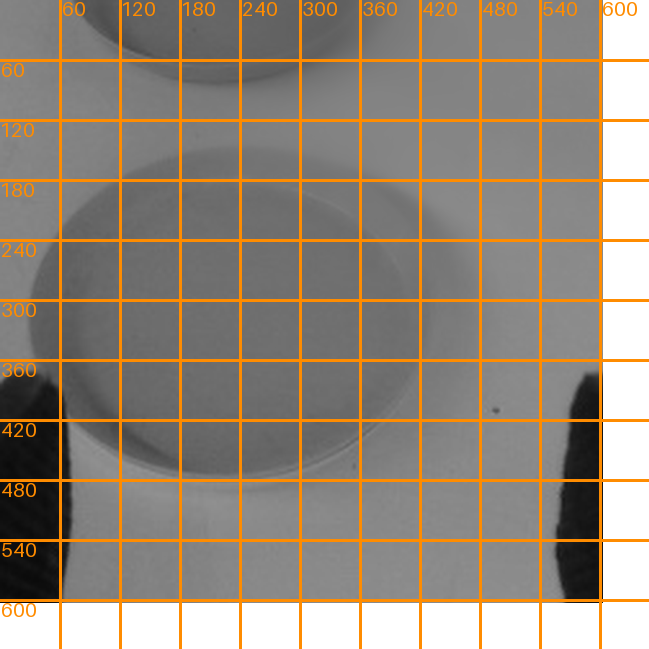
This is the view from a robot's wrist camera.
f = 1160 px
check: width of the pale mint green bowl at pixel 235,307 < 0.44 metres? yep
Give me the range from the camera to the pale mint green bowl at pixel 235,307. about 0.543 metres
